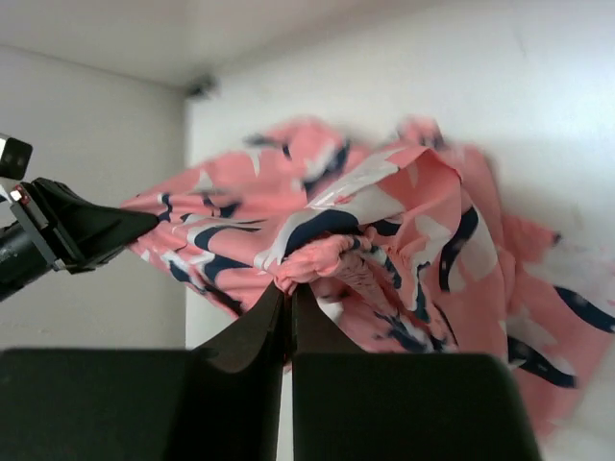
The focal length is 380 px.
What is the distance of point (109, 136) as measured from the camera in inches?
29.35

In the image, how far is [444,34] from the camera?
38.5 centimetres

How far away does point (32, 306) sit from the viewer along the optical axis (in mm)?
696

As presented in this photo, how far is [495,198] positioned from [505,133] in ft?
0.200

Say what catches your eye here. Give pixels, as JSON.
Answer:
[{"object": "shorts", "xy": [384, 221]}]

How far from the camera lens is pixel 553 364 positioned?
0.315 m

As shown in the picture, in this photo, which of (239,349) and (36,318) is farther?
(36,318)

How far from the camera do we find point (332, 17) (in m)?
0.461

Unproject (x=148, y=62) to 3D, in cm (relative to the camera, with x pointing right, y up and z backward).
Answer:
(-27.5, 29.9, -64.3)

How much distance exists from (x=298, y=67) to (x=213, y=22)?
0.129 meters

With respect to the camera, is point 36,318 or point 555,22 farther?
point 36,318

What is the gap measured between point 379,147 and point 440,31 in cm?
13.5

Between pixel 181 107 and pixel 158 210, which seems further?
pixel 181 107

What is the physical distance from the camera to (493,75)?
1.156 feet

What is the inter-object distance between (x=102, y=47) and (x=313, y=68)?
1.136 feet

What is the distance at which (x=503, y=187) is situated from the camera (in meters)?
0.349

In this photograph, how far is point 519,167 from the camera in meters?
0.338

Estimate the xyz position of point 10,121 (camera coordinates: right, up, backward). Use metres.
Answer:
(-0.507, 0.196, -0.633)
